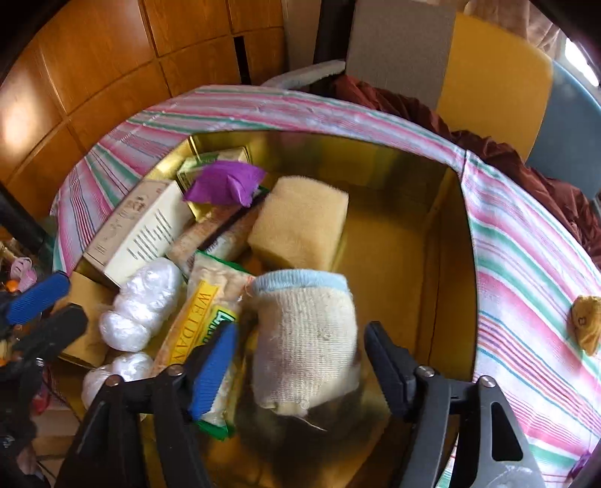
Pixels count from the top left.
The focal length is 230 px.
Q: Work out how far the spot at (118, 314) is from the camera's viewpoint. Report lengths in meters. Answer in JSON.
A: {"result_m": 0.11}
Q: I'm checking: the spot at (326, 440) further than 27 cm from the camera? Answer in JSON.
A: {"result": false}
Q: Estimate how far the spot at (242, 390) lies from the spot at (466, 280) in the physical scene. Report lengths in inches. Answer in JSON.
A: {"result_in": 6}
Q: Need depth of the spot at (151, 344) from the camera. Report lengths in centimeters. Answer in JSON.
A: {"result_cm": 13}
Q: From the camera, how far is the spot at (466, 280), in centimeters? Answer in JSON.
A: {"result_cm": 11}
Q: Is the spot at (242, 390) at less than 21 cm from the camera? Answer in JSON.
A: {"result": true}
